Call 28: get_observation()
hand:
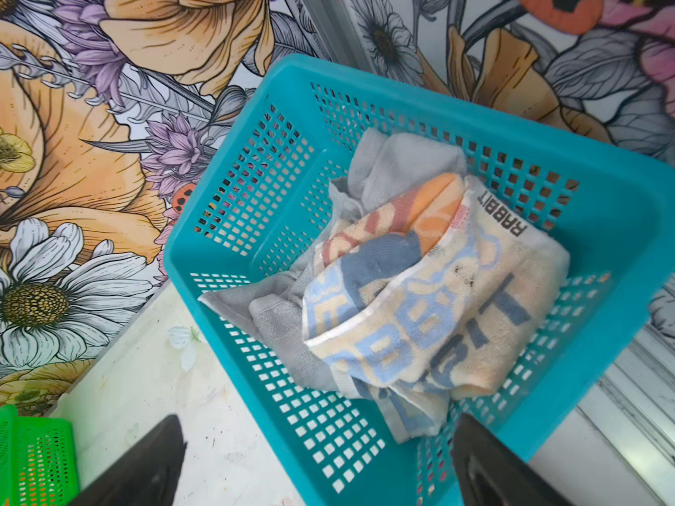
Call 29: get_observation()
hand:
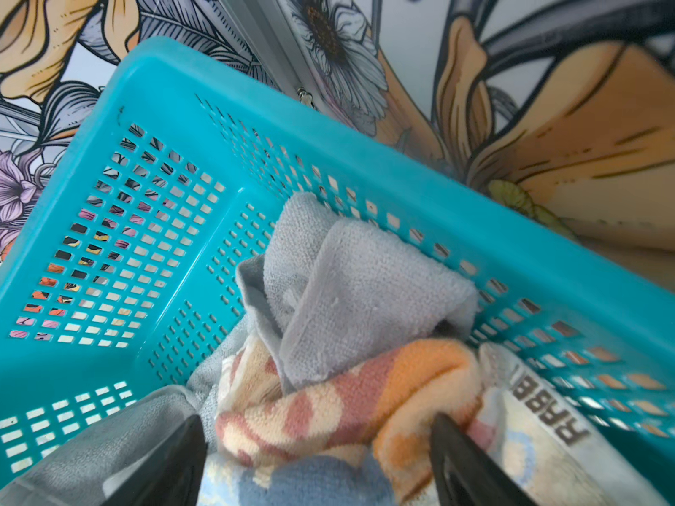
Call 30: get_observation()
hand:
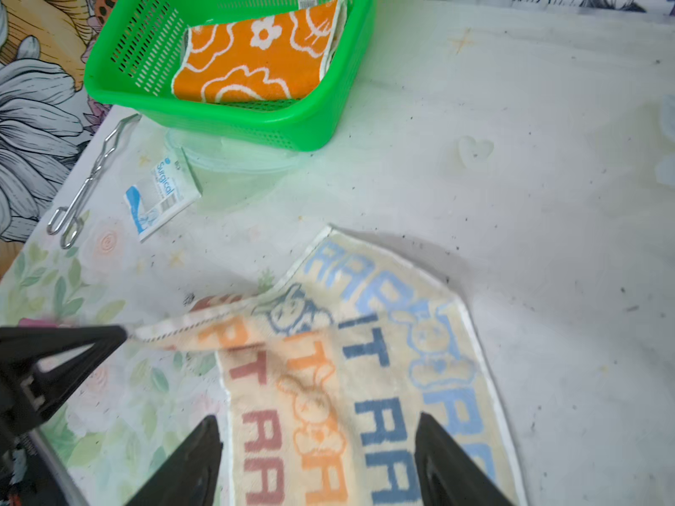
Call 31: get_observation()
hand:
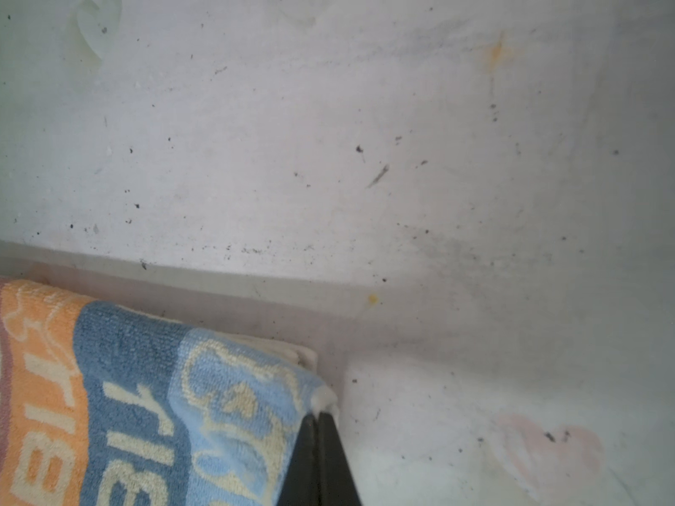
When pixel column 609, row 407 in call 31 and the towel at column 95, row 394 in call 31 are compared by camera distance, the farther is the towel at column 95, row 394 in call 31.
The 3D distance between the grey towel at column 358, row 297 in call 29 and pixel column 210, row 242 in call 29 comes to 18 centimeters.
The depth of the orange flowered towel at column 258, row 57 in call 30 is 39 centimeters.
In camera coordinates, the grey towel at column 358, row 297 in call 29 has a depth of 11 centimeters.
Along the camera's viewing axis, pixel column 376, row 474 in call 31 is 12 centimeters out.
